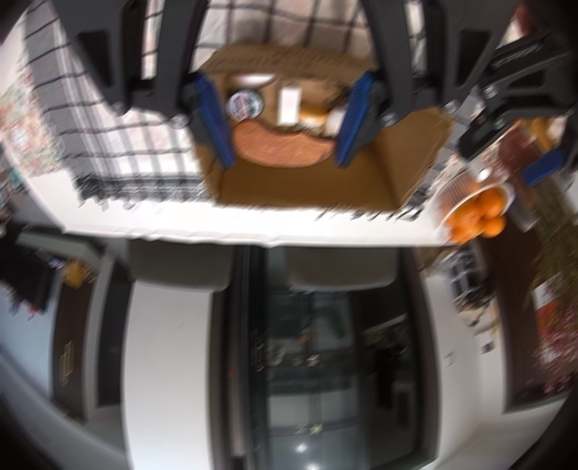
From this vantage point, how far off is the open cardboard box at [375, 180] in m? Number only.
0.285
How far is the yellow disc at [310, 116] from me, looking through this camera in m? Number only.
0.268
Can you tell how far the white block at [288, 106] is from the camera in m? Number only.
0.245
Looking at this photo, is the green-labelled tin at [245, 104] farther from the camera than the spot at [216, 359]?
No
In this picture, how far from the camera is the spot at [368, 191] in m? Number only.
0.271
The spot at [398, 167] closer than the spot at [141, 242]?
Yes
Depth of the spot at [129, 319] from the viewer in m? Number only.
1.101
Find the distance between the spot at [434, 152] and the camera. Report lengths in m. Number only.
0.183
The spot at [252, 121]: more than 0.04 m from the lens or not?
Yes
